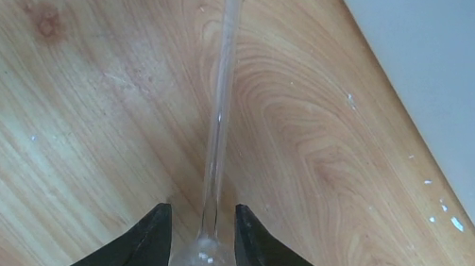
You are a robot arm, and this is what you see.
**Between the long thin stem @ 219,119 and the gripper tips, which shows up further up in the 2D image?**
The long thin stem @ 219,119

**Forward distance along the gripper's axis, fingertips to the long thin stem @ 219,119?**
31 millimetres

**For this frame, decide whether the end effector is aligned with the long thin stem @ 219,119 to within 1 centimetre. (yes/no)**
No

